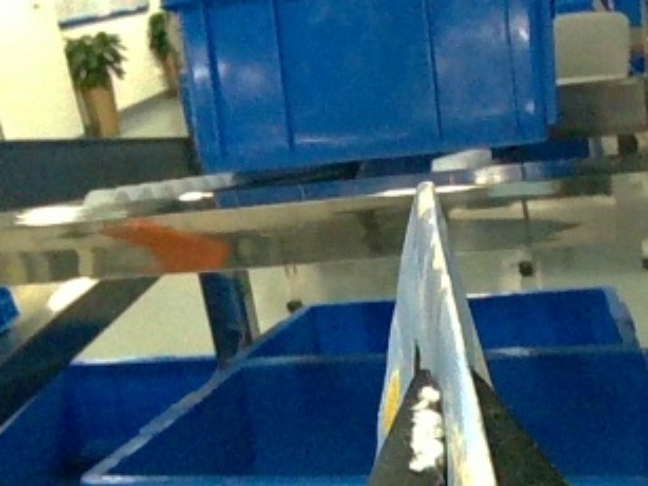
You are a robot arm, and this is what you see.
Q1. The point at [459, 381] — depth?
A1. Approx. 92 millimeters

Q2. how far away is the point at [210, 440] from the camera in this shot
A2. Approx. 885 millimeters

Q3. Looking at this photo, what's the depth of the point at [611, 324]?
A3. Approx. 1053 millimeters

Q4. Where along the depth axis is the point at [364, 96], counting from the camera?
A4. Approx. 747 millimeters

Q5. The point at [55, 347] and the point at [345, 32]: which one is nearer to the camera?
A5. The point at [345, 32]

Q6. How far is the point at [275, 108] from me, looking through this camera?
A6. Approx. 772 millimeters

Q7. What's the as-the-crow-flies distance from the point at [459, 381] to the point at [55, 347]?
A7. Approx. 916 millimeters

